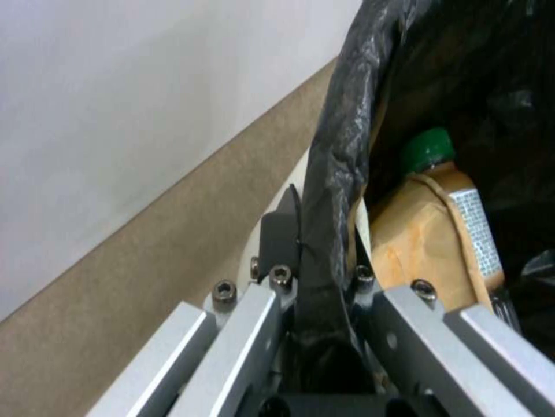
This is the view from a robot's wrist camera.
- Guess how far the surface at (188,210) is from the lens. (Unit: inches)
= 19.8
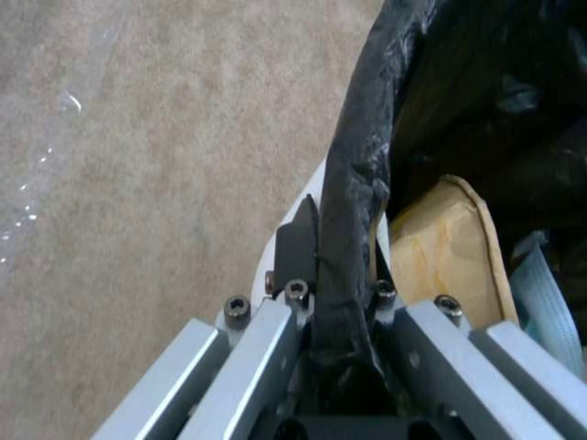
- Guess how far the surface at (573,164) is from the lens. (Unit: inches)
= 6.9
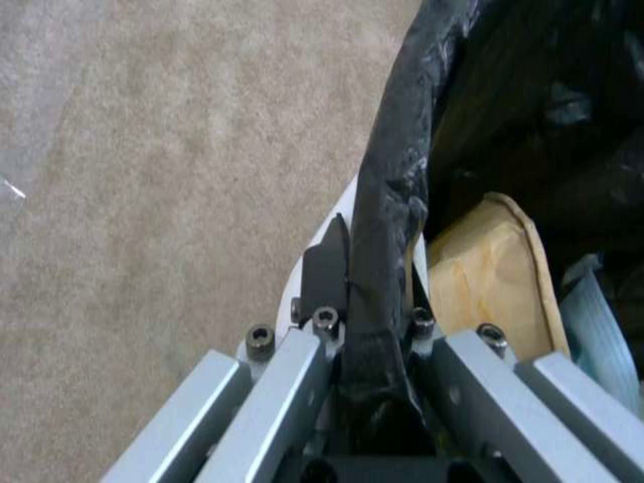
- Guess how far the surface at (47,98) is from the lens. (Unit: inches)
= 19.4
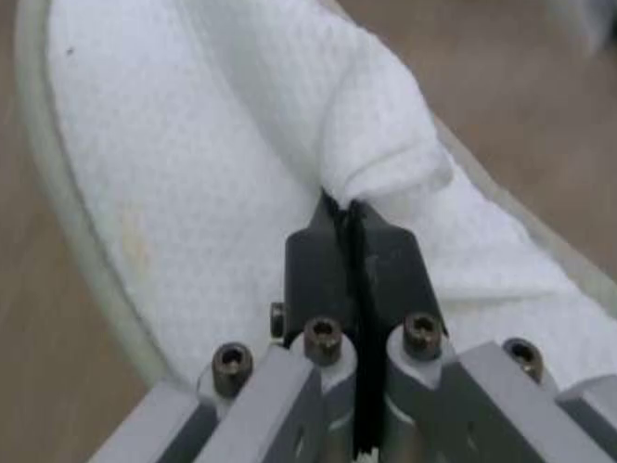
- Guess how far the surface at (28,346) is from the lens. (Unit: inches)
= 12.8
